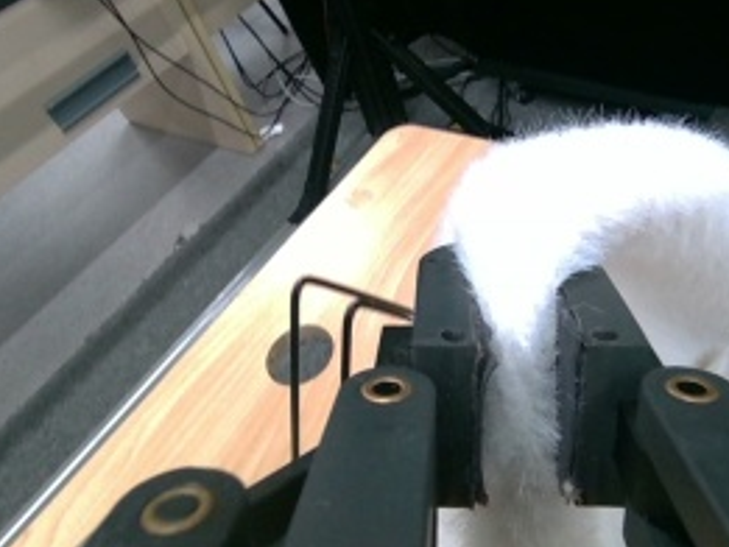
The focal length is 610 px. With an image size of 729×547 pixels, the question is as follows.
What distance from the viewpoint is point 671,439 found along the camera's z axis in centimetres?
5.9

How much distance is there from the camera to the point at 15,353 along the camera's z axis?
1.420 metres

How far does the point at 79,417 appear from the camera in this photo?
125.6cm

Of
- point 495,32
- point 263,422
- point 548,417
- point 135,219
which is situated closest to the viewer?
point 548,417

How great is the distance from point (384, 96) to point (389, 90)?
0.025 meters

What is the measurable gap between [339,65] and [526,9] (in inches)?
17.68

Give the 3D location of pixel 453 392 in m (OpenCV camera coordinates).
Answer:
(0.012, 0.016, 0.079)

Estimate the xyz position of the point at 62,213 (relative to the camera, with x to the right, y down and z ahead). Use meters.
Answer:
(-0.798, -0.162, 1.728)

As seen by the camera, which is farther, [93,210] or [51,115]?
[93,210]

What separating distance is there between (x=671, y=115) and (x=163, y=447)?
4.240 feet

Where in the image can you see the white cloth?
[629,205]

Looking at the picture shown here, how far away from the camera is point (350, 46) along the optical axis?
132.3cm

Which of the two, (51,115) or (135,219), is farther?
(135,219)

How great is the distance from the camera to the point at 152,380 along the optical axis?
124.9 cm

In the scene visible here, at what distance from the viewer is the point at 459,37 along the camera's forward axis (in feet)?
5.034

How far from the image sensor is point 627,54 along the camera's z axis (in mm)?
1263

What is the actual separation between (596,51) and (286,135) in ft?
2.724

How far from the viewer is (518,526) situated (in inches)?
3.49
